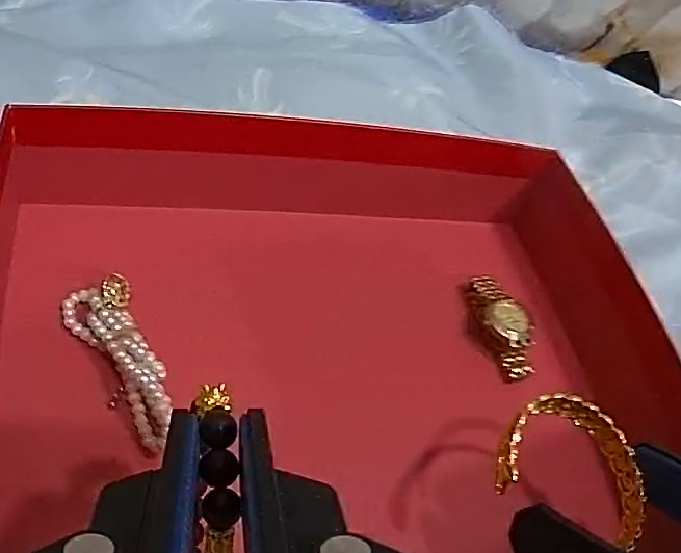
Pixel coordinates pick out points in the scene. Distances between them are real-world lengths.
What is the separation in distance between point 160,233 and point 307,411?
0.09 metres

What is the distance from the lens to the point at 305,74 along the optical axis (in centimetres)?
30.6

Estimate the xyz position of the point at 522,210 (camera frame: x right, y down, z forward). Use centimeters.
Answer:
(9.1, -3.2, 30.7)

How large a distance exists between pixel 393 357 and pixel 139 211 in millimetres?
115

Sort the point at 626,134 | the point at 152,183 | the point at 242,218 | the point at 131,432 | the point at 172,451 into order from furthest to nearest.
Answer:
1. the point at 626,134
2. the point at 242,218
3. the point at 152,183
4. the point at 131,432
5. the point at 172,451

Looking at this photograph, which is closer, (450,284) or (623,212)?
(450,284)

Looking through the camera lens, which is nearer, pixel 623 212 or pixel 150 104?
pixel 150 104

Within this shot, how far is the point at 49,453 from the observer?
17.3 centimetres

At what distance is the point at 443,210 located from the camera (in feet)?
0.97

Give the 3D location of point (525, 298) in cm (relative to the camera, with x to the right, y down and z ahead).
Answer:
(8.5, 1.0, 28.4)

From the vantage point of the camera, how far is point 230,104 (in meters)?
0.28

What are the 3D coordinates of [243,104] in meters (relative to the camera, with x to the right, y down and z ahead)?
(-0.043, -0.079, 0.283)

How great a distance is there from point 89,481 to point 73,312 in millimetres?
62

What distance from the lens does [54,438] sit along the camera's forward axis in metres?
0.18

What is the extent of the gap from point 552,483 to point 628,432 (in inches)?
1.67

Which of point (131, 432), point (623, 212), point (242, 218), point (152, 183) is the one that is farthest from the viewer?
point (623, 212)

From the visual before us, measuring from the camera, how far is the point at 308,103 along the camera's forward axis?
29.3 centimetres

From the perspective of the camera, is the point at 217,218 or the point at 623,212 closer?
the point at 217,218

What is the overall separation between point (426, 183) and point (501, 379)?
91 millimetres

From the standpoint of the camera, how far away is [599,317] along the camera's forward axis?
0.846 feet

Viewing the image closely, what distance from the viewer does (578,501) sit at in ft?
0.73

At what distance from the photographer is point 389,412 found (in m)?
0.22

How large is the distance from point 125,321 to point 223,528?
0.11m
